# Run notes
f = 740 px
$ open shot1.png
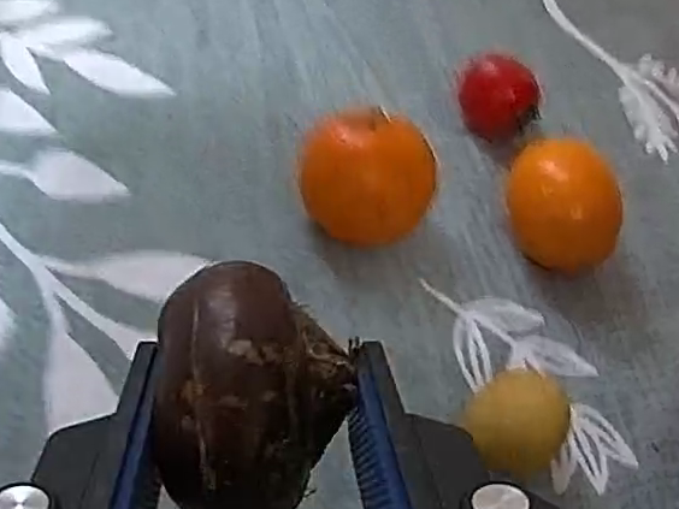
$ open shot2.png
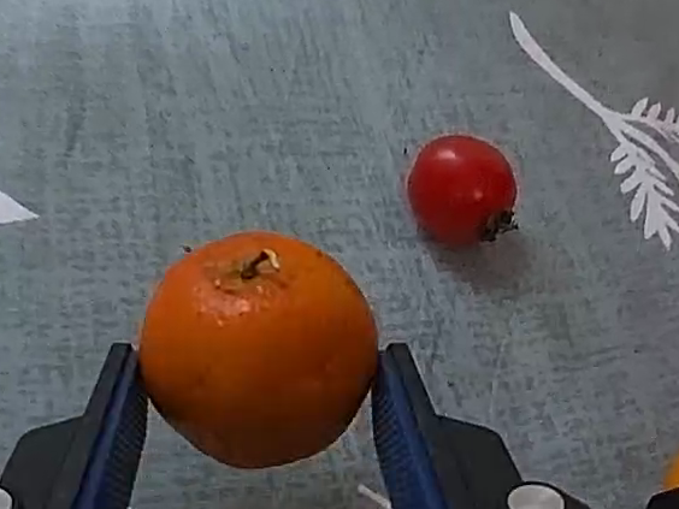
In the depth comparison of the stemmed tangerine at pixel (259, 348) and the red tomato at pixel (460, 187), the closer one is the stemmed tangerine.
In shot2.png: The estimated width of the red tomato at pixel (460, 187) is 0.030 meters.
